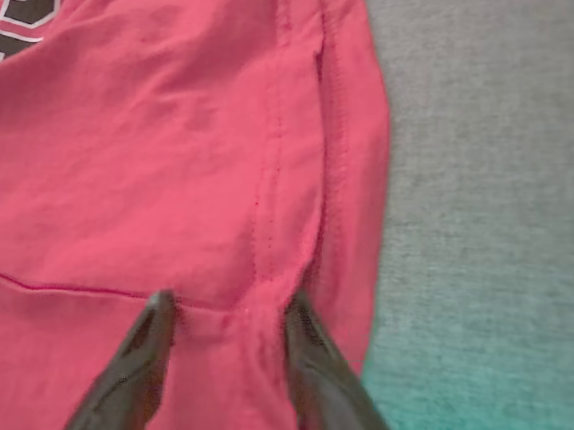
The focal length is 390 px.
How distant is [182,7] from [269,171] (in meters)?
0.09

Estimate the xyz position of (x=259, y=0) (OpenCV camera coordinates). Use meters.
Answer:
(-0.011, -0.082, 0.162)

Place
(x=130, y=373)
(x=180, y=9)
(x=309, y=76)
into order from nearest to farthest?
(x=130, y=373)
(x=309, y=76)
(x=180, y=9)

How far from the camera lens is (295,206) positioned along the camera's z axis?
115 millimetres

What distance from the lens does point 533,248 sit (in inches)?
3.87

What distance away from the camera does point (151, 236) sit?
11.6 cm

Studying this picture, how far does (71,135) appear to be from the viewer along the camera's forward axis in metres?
0.14

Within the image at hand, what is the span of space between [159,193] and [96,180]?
2.6 centimetres

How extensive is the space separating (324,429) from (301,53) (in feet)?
0.41

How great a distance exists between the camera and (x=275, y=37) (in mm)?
159

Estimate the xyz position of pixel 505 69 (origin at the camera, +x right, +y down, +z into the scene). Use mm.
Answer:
(61, -41, 128)

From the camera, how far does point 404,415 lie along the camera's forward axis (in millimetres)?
85

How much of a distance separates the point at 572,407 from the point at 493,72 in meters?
0.09

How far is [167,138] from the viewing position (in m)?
0.14

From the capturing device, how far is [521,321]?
3.56 inches

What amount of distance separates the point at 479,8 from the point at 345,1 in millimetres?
44

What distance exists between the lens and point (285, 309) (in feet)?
0.32

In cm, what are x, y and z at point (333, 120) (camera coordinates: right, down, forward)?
(1.4, -2.9, 13.1)

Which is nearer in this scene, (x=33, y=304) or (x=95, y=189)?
(x=33, y=304)

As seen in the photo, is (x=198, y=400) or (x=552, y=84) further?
(x=552, y=84)

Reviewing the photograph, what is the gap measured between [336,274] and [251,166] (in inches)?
1.77

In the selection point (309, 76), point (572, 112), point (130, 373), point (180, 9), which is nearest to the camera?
point (130, 373)

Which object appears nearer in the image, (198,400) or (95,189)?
(198,400)
